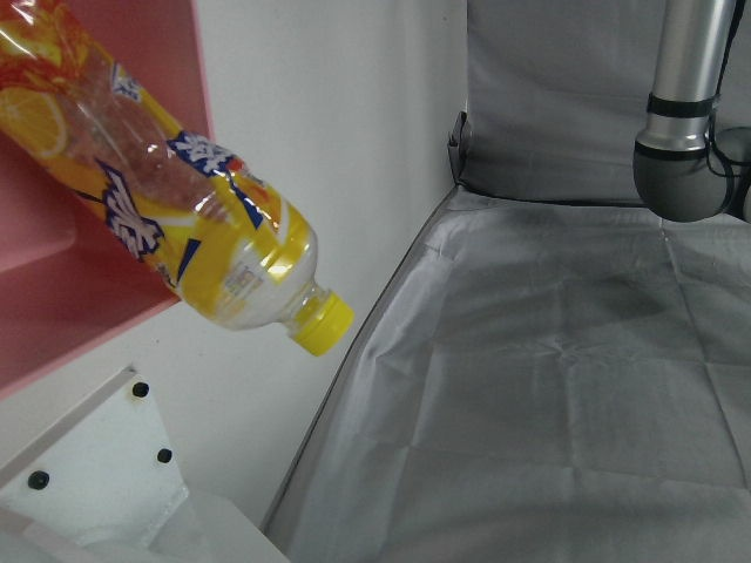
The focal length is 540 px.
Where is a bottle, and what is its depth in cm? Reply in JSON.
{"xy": [177, 224], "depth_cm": 22.9}
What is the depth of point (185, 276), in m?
0.234
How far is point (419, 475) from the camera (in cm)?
59.9
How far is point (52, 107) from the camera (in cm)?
22.0
